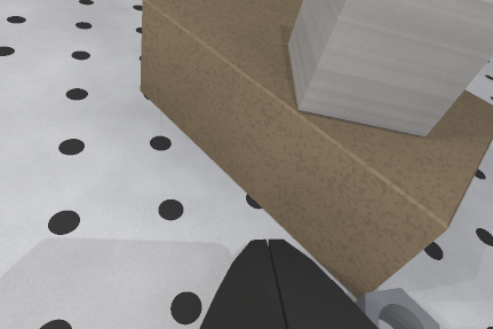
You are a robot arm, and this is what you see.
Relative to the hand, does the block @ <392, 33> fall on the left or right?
Right
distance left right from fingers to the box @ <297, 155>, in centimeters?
1.0 cm right
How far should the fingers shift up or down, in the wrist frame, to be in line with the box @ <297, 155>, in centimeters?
3.4 cm up
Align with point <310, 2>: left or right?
Right
